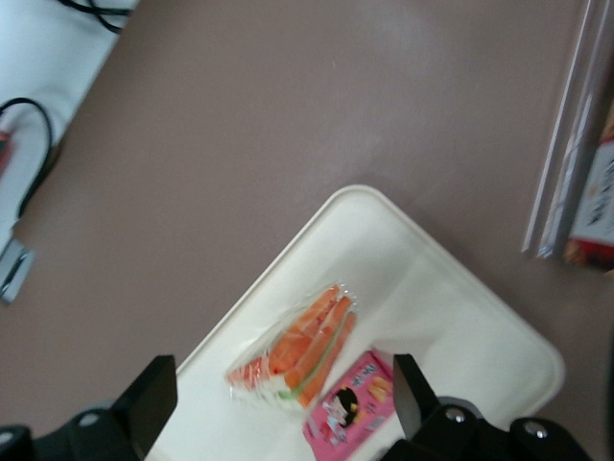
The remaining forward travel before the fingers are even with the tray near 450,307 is 7.2 inches.
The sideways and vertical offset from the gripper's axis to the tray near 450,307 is 5.4 inches right and 1.6 inches down.
